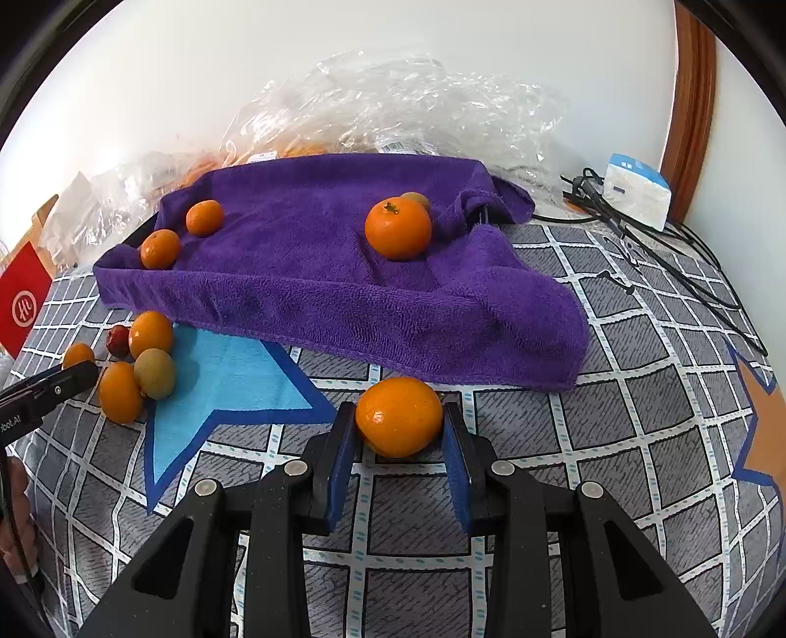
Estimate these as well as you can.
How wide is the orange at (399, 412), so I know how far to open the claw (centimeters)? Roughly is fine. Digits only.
3
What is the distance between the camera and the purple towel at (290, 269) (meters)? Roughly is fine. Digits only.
0.19
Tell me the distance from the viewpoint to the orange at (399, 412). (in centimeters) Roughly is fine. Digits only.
10
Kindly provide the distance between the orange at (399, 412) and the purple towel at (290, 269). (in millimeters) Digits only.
132
